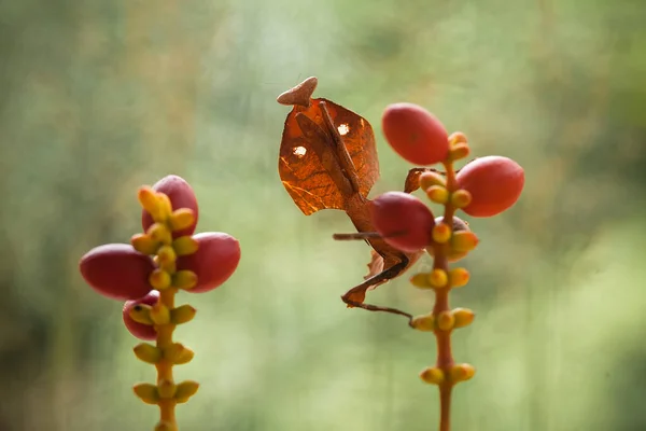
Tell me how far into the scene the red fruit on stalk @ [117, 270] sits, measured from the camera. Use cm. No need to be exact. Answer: Its depth is about 21 cm.
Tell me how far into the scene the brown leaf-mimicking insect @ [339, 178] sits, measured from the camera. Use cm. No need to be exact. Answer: Its depth is about 23 cm.
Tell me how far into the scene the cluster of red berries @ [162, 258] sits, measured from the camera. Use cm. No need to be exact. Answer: Its depth is about 21 cm.
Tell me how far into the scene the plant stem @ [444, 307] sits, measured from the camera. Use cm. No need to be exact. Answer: Its depth is about 21 cm.
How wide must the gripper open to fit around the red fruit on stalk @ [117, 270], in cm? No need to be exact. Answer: 1 cm wide.
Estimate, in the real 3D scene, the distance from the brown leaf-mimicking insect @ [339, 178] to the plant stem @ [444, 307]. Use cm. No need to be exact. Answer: The distance is about 4 cm.
